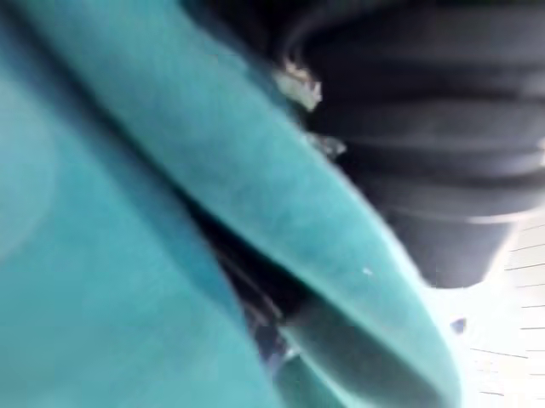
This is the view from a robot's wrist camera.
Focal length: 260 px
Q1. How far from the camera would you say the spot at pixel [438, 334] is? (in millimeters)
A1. 49 mm.

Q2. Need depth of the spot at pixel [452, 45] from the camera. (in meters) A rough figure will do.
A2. 0.07 m.

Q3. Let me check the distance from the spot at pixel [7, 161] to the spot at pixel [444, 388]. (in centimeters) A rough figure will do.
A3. 9 cm.

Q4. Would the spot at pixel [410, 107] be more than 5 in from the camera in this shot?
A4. No.

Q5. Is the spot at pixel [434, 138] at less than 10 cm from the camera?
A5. Yes.

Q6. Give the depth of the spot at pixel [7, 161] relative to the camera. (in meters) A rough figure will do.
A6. 0.04 m.

